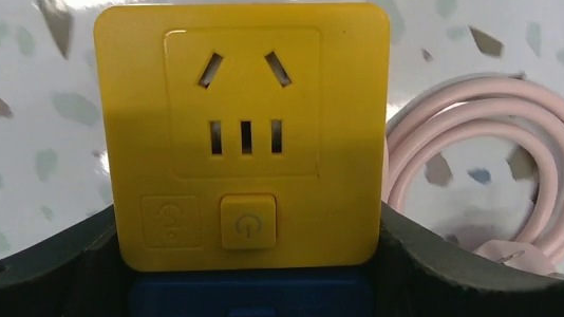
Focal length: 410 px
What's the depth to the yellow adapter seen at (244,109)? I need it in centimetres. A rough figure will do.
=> About 8 cm
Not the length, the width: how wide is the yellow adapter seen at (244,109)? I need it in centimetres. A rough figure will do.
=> About 6 cm
